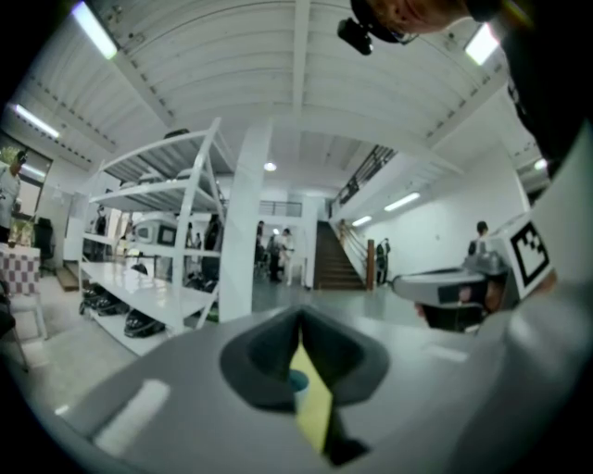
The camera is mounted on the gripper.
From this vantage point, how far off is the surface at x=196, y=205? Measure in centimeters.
112 centimetres

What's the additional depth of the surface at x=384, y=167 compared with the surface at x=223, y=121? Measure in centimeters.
98 centimetres

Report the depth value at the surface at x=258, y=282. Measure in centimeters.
315 centimetres

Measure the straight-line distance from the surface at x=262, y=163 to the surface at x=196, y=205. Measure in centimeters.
76 centimetres

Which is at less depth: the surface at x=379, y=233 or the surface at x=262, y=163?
The surface at x=262, y=163

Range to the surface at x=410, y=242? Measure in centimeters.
314 centimetres

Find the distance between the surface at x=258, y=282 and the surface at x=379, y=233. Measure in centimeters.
425 centimetres

